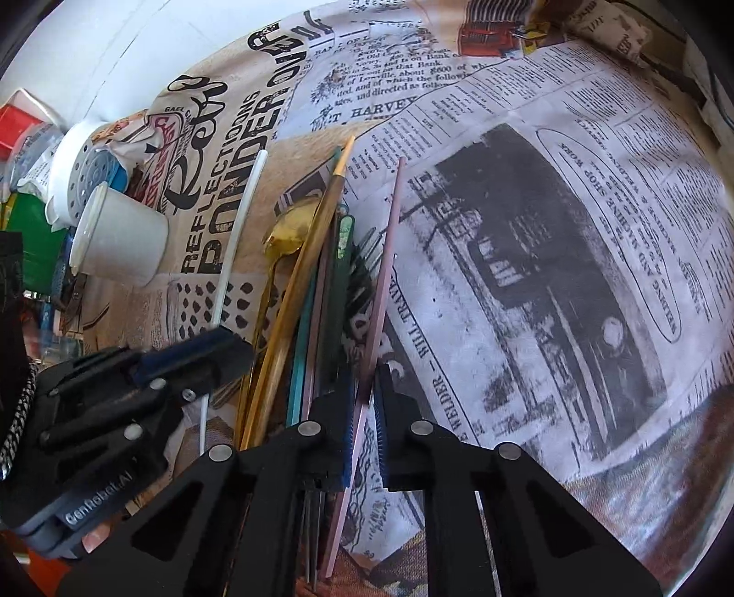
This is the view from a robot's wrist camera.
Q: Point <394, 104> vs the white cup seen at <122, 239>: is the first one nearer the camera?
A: yes
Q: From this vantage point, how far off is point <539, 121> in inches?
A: 4.5
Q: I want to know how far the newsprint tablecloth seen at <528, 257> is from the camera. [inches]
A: 4.3
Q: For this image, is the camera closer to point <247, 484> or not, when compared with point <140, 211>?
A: yes
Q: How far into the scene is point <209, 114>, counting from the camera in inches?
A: 10.5
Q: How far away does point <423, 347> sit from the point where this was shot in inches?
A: 4.8
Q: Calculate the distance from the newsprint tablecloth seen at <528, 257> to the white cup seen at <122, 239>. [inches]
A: 11.7
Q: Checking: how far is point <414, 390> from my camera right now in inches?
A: 4.7
